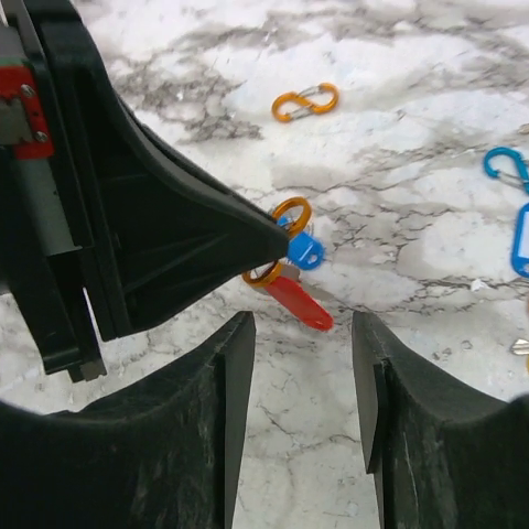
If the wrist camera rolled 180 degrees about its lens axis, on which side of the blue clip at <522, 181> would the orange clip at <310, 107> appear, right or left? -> right
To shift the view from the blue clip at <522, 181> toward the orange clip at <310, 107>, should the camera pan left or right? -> left
